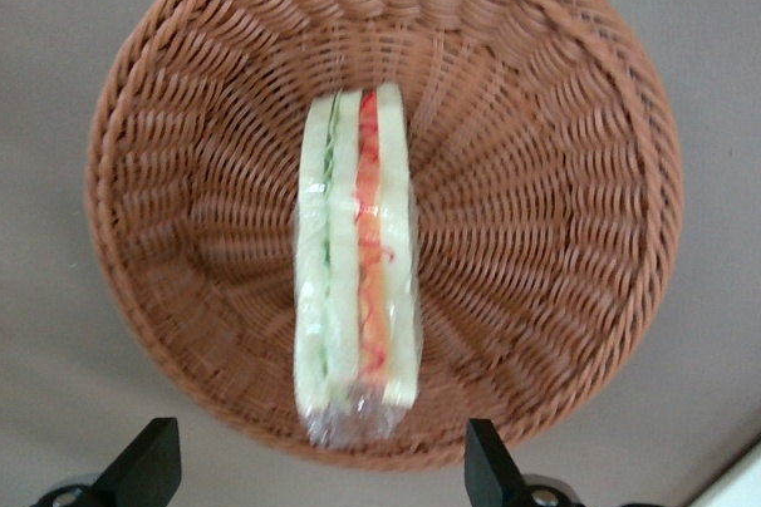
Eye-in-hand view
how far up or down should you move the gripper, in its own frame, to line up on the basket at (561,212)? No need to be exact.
7 cm up.
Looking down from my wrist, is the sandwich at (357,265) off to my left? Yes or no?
No.
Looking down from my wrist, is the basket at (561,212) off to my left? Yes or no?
No.
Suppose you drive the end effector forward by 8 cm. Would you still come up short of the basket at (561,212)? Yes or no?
Yes.
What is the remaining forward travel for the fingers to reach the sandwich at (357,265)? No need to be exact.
Approximately 5 cm.
